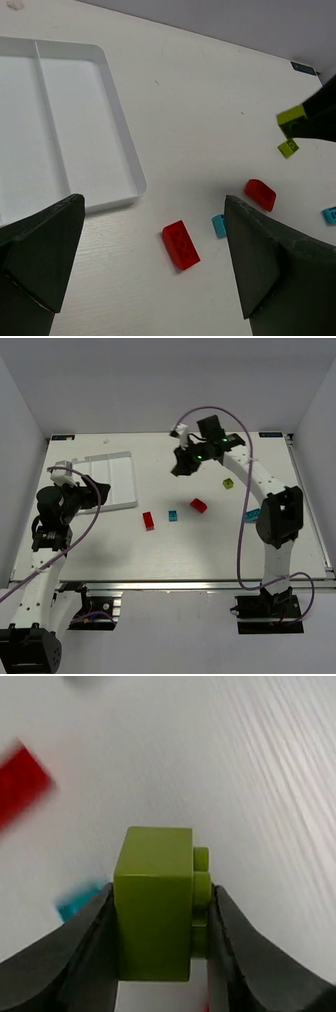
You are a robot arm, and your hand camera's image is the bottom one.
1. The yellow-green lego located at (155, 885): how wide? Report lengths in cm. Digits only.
2.4
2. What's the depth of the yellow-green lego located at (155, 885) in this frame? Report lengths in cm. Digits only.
12.3
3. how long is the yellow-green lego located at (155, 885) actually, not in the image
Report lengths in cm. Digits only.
4.2
